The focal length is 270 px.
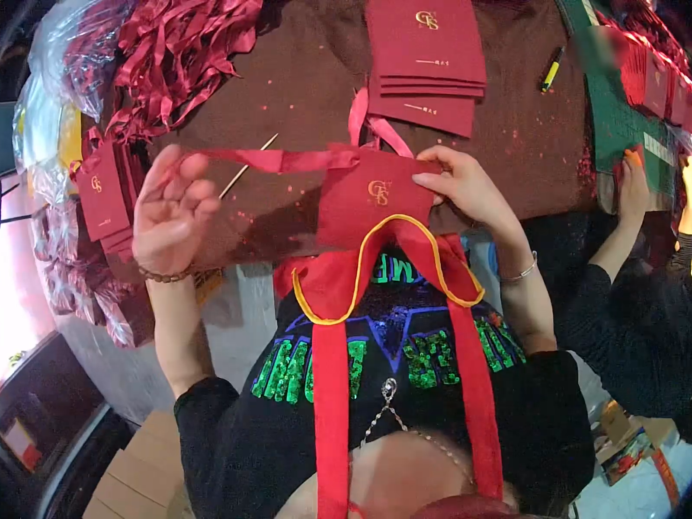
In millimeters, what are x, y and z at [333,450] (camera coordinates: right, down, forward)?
(-8, 122, 138)

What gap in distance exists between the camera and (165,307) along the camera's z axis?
247 millimetres

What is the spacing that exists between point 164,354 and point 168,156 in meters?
0.252

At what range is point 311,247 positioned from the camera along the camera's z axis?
357 millimetres

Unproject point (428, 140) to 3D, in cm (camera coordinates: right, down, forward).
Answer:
(10.9, -15.7, 31.4)

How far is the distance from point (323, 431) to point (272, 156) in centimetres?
21.7

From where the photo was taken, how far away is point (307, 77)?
29.0 cm

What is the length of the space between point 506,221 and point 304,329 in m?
0.240

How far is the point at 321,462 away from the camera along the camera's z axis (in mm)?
135

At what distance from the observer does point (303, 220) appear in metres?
0.347

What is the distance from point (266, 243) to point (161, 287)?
6.38 inches

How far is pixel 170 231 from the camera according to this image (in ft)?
0.582

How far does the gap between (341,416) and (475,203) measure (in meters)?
0.248

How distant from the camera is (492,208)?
0.259 m

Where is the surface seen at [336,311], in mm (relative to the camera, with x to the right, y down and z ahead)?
(-8, 41, 208)

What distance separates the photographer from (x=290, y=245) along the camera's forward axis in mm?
360

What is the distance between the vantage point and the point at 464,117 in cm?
28.5
